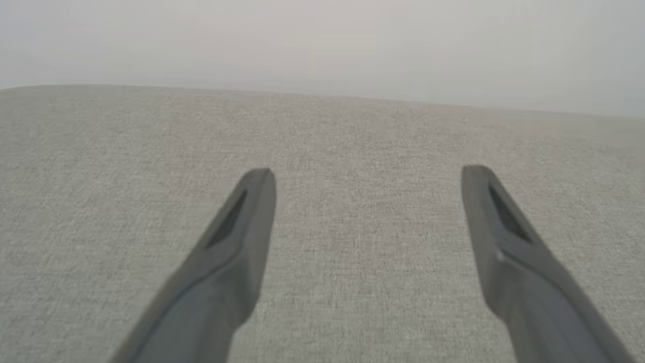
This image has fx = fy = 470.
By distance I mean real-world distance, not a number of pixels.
Straight-line distance, the spot at (128, 193) to the spot at (263, 47): 328 millimetres.
Straight-line distance, the spot at (167, 257) to the spot at (330, 315): 98 millimetres.
Straight-line distance, the spot at (452, 294) to the spot at (12, 273): 230 millimetres.
Along the camera's viewing axis, the spot at (452, 294) is 251 millimetres out.
The spot at (167, 257) appears at a camera distance of 277 millimetres.
Between the spot at (330, 315) and the spot at (128, 193), the lens is nearest to the spot at (330, 315).
Seen from the camera, the spot at (263, 47) lies at a depth of 591 millimetres.
